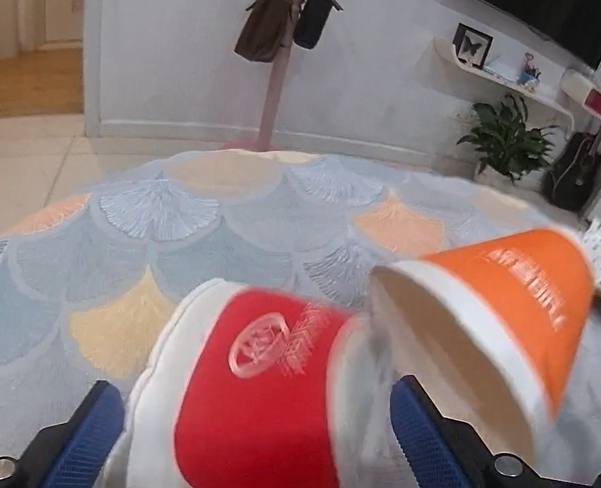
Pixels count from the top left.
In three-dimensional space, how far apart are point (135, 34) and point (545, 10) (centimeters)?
177.0cm
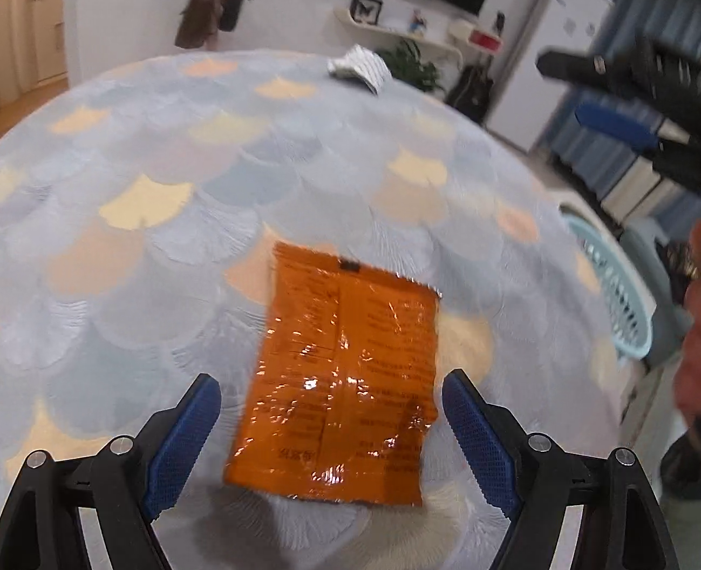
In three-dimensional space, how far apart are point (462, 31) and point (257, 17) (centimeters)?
135.1cm
